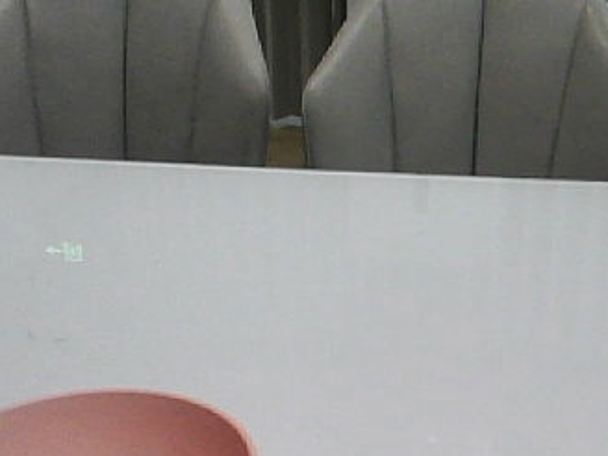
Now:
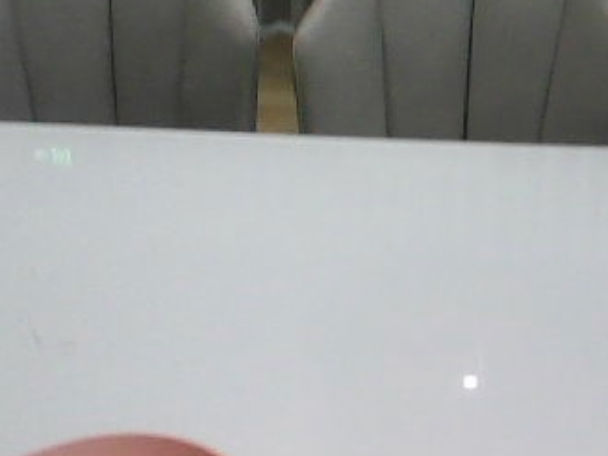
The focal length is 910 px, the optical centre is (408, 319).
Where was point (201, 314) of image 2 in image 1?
[201, 314]
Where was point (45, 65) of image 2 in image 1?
[58, 122]
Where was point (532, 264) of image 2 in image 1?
[543, 276]
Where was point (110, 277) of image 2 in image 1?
[109, 281]
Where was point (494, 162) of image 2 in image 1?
[502, 191]
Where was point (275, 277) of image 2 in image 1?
[279, 284]
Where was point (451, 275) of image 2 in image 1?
[460, 284]
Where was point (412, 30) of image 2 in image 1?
[420, 88]
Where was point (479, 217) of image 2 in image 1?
[488, 237]
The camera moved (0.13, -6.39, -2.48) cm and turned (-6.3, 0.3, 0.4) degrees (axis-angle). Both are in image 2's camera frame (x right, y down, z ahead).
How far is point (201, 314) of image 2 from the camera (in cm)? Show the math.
In image 1: (201, 314)
Lens distortion: small
Without the rotation = (201, 314) rotated by (6.3, -0.3, -0.4) degrees = (194, 215)
Disparity in y = 215 - 314 = -99 px
Pixels from centre = 215 - 319 = -104 px
Depth = (focal length * move down - pixels from centre * move ahead) / disparity = (910 * (-6.39) - (-104) * (-2.48)) / (-99) = (-5814.9 - 257.92) / (-99) = -6072.82 / (-99) = 61.3 cm
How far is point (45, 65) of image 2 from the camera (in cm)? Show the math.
In image 1: (58, 122)
Lens distortion: small
Without the rotation = (58, 122) rotated by (6.3, -0.3, -0.4) degrees = (40, 16)
Disparity in y = 16 - 65 = -49 px
Pixels from centre = 16 - 319 = -303 px
Depth = (focal length * move down - pixels from centre * move ahead) / disparity = (910 * (-6.39) - (-303) * (-2.48)) / (-49) = (-5814.9 - 751.44) / (-49) = -6566.34 / (-49) = 134.0 cm
